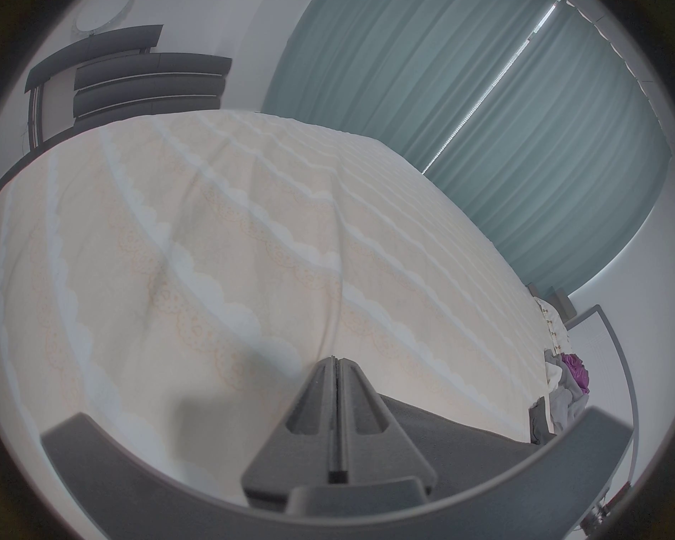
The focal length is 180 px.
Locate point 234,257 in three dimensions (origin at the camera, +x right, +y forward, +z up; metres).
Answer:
(-0.069, 0.114, 0.008)

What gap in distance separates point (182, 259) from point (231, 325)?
0.054 m

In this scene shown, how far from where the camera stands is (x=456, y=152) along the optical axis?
100.0cm

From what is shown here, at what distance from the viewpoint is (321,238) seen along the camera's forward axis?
0.531 feet

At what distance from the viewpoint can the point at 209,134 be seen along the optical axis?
18.7 cm

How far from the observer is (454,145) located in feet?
3.225

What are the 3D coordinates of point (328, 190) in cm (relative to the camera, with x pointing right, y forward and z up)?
(-1.1, 22.1, 10.1)

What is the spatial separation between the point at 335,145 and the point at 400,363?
17.88 inches

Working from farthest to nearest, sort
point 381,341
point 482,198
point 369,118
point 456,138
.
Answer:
point 369,118 > point 482,198 > point 456,138 > point 381,341

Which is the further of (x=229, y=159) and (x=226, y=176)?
(x=229, y=159)

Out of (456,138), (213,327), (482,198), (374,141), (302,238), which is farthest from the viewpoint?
(482,198)

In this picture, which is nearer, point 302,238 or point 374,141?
point 302,238

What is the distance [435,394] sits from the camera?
0.123 meters

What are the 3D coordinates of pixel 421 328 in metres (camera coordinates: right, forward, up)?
(0.078, 0.158, -0.055)

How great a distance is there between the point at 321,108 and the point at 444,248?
172.3cm

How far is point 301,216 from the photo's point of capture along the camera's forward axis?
17.1 cm

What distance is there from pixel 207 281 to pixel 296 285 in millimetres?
57

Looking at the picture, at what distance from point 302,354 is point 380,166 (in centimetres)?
52.6

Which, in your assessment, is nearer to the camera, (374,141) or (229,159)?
(229,159)

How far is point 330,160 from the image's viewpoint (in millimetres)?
302

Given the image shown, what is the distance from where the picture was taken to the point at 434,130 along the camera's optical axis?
1.004 metres

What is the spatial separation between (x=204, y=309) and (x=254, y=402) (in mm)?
55

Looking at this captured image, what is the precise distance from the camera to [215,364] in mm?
74
